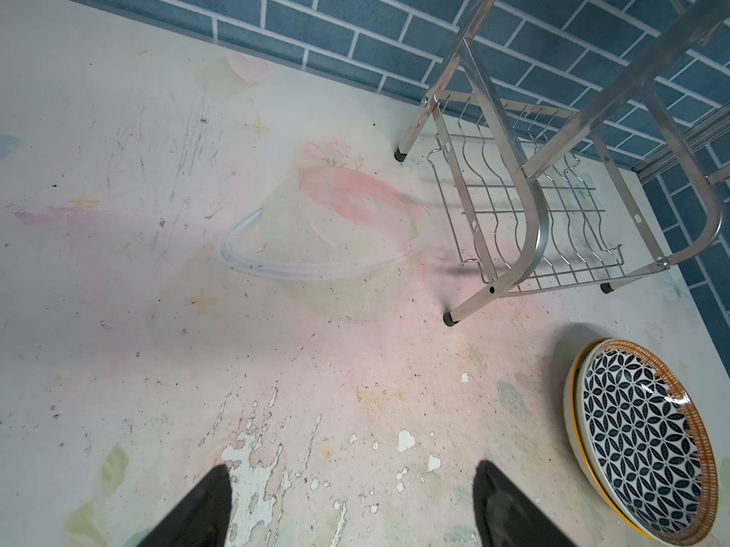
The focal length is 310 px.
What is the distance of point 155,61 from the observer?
356 millimetres

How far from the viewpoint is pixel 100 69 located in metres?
0.328

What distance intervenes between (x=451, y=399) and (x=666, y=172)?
0.725m

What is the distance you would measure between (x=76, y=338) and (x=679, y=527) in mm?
606

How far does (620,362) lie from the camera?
405mm

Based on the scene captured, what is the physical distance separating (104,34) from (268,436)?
444mm

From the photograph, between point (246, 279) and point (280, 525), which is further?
point (246, 279)

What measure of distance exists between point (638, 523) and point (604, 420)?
10.0 cm

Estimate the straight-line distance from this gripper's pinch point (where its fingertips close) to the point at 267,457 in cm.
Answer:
19.3

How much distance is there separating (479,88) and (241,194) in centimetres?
25.2

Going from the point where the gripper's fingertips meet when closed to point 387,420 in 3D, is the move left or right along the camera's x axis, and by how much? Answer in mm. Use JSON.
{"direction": "right", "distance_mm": 25}

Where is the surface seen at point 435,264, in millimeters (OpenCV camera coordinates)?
(87, -9, 390)

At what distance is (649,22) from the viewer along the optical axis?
1.550 ft

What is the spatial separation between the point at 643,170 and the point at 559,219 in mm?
368

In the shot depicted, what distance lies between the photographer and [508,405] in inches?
13.79

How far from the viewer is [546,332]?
1.367 feet

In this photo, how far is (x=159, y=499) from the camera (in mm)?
210

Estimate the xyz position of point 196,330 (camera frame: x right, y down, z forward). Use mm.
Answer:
(-149, 47, 262)

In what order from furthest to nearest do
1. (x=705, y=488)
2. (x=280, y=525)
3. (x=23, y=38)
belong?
(x=705, y=488) > (x=23, y=38) > (x=280, y=525)

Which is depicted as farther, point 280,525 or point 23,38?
point 23,38

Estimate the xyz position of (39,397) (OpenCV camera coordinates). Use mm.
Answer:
(-236, 84, 208)

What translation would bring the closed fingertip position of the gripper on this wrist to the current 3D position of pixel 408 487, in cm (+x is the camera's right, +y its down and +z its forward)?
(4.4, 13.0, 18.4)

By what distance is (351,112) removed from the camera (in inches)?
17.27

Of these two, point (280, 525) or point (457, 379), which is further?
point (457, 379)

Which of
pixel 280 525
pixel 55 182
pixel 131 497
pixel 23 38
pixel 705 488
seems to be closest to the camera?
pixel 131 497

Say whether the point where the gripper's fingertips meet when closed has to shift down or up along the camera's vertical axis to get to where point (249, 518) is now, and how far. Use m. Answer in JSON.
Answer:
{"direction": "down", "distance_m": 0.122}

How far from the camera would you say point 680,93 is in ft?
1.874
